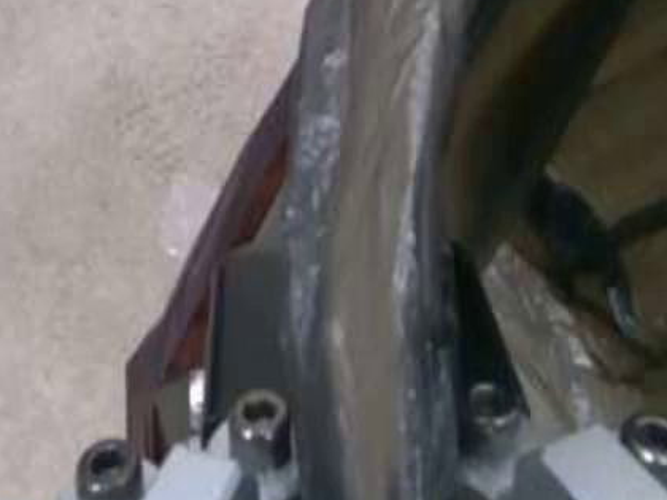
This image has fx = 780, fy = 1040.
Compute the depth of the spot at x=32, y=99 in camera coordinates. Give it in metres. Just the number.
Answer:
0.481
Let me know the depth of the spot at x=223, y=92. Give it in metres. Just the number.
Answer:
0.525
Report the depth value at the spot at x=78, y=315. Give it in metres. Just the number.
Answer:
0.435
